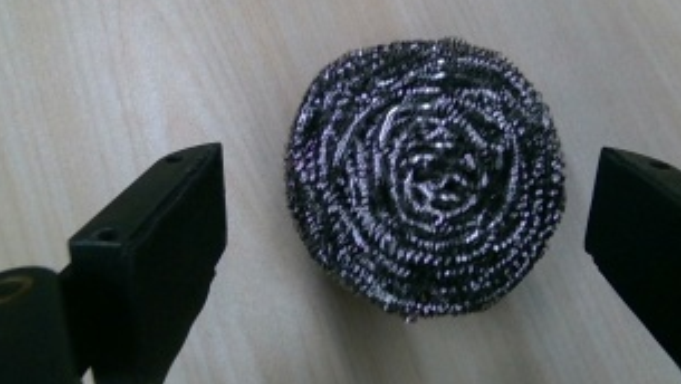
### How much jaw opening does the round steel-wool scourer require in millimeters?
56 mm.

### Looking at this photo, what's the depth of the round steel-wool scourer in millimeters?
95 mm.

